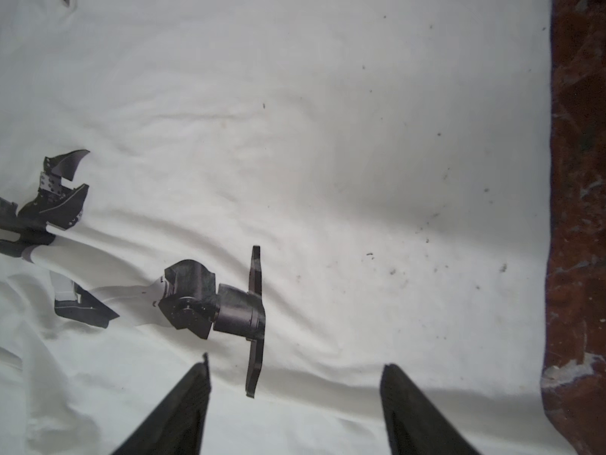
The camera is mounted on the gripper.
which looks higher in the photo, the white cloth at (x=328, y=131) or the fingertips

The white cloth at (x=328, y=131).

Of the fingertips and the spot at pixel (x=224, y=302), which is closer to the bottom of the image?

The fingertips.

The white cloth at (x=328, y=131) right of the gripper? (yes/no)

Yes.

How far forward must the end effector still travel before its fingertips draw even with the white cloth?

About 0.148 meters.

